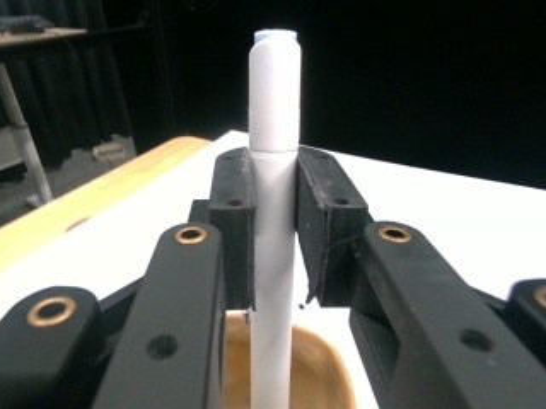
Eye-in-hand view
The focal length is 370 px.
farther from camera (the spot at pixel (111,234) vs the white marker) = the spot at pixel (111,234)
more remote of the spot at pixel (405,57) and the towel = not in the image
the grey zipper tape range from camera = not visible
